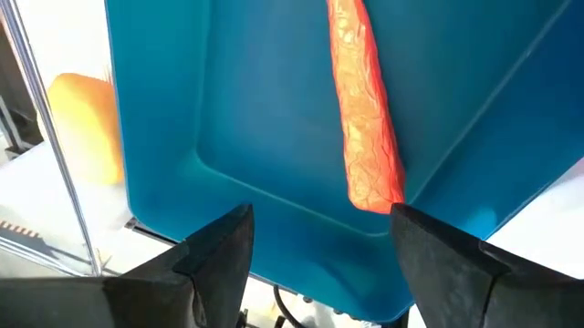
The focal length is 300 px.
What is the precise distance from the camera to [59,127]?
0.617 feet

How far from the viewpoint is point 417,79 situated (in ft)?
0.542

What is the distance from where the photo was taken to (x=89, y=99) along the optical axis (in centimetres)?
18.6

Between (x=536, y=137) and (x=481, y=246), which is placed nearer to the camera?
(x=481, y=246)

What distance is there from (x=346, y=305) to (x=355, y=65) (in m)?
0.151

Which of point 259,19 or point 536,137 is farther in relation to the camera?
point 259,19

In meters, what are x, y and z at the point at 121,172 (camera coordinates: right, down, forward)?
(-0.122, 0.004, 0.207)

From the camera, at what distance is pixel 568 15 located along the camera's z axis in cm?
13.1

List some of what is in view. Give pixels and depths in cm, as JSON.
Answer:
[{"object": "orange carrot", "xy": [366, 128], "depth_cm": 15.9}]

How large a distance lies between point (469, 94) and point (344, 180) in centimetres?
9.6

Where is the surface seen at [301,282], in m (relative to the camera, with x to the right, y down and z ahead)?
(0.004, 0.078, 0.199)

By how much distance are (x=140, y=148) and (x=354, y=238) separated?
16.8cm

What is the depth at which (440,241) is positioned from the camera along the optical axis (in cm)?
7.4

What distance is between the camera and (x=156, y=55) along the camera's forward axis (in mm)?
151

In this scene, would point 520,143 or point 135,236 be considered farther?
point 135,236

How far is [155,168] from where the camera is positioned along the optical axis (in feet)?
0.646

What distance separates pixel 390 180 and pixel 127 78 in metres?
0.145

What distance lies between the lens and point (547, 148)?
0.374 feet
